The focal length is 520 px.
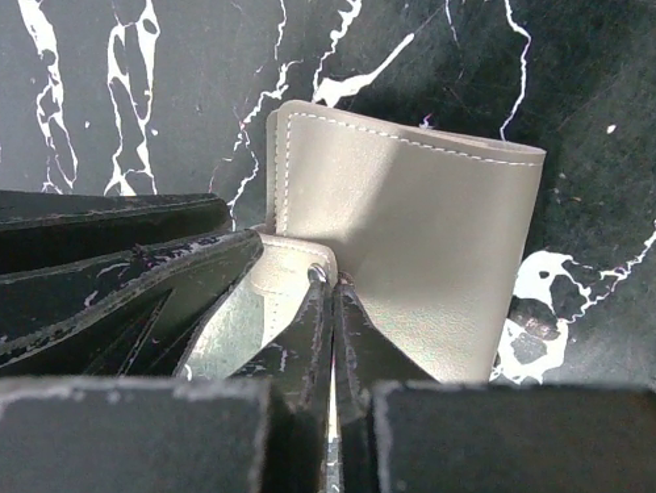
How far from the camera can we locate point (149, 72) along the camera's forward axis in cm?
18.8

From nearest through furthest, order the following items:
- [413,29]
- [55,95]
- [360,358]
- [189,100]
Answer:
[360,358] < [413,29] < [189,100] < [55,95]

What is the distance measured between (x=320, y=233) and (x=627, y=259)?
0.278 feet

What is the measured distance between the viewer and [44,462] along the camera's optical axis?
0.106 feet

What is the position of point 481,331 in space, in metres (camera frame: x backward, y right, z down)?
(-0.148, 0.044, 0.025)

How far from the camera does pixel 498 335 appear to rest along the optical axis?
0.150m

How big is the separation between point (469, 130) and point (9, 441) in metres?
0.127

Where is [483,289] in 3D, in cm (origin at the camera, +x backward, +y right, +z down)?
(-14.3, 4.3, 1.2)

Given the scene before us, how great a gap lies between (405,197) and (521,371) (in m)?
0.064

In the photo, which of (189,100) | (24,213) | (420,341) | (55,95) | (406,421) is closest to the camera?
(406,421)

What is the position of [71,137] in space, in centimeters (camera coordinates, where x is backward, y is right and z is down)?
(-22.2, -11.1, -4.7)

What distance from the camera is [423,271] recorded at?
14.7cm

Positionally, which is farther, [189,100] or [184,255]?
[189,100]

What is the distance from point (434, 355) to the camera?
156 mm

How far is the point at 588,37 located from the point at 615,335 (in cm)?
7.7

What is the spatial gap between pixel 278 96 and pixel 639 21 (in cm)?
10.1

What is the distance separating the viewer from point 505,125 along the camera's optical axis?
13.2cm

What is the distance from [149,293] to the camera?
117 mm

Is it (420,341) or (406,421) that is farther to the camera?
(420,341)

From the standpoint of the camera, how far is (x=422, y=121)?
143mm

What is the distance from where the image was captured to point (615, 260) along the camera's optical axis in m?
0.130

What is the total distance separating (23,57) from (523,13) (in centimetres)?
20.6

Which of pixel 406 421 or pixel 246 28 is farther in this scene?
pixel 246 28
